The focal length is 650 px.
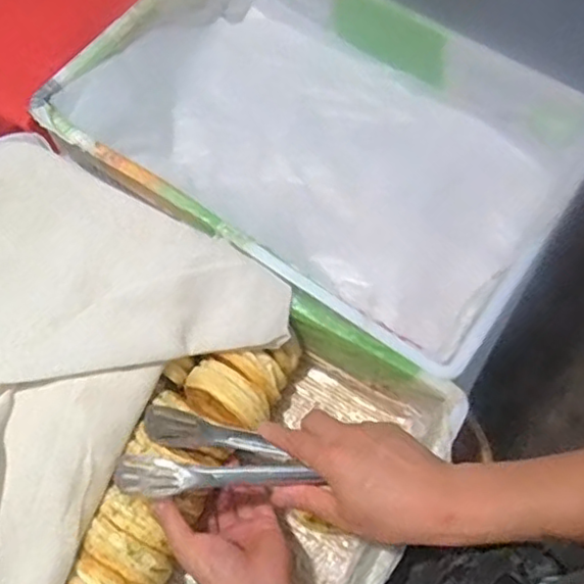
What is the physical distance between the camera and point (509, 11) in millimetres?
1250

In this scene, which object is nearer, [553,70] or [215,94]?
[215,94]

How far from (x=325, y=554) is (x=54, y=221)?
1.511 ft

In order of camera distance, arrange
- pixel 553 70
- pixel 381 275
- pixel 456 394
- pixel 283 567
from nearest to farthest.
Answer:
1. pixel 283 567
2. pixel 456 394
3. pixel 381 275
4. pixel 553 70

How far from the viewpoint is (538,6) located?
1.21 m

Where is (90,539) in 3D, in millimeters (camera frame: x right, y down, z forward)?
(-189, 231, 610)

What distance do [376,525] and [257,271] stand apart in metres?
0.29

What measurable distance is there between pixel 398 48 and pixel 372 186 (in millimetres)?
205

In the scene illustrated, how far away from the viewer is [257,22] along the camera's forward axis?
38.86 inches

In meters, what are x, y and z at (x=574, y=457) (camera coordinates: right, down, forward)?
(0.204, 0.120, 0.486)

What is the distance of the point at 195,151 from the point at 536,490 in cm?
60.4

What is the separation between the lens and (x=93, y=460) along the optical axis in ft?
2.04

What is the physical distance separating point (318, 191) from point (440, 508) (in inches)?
18.98

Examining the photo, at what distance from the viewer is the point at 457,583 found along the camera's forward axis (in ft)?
1.69

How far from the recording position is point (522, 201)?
2.777 ft

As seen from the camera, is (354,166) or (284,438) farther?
(354,166)

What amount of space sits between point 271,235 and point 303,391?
0.21 m

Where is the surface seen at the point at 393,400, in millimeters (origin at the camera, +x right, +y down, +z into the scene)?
(112, 120, 729)

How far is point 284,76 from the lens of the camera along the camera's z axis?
3.054 feet

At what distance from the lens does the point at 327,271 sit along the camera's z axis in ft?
2.68

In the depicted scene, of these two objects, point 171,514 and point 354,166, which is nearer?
point 171,514

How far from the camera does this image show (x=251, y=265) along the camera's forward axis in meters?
0.69

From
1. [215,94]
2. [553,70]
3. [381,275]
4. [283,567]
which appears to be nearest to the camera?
[283,567]
